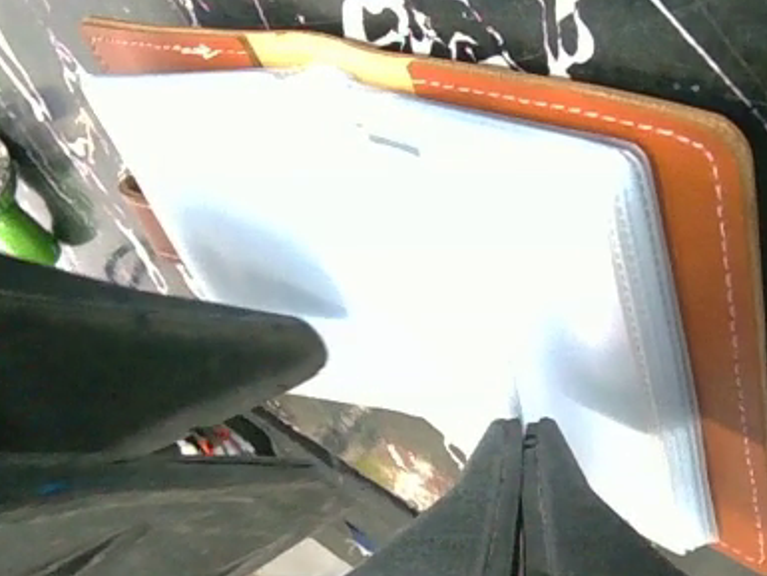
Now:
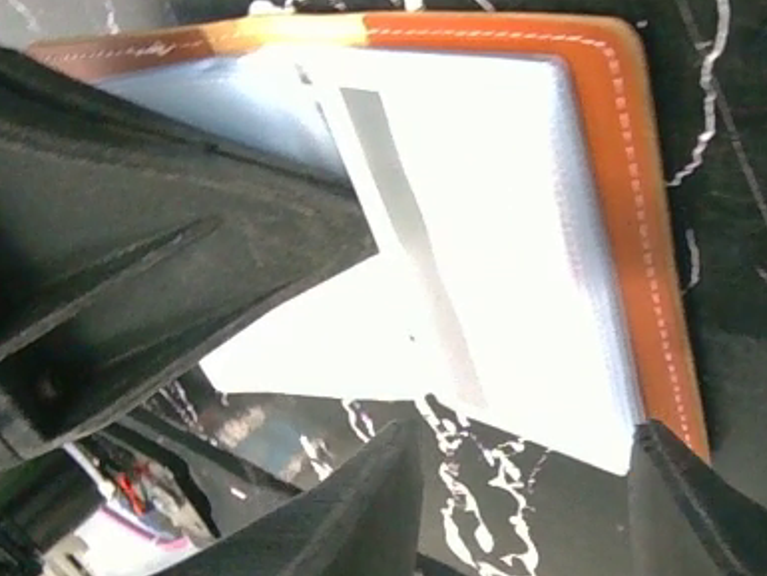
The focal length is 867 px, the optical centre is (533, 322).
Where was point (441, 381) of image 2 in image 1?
hidden
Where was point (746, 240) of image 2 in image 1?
out of view
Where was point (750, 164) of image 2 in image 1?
out of view
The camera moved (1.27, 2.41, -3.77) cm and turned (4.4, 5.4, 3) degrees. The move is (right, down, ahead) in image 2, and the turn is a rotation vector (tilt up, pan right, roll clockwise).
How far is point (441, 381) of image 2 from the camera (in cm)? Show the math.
In image 1: hidden, so can't triangulate
Depth ≈ 21.2 cm
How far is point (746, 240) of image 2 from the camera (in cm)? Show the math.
In image 1: out of view, so can't triangulate
Depth ≈ 14.6 cm
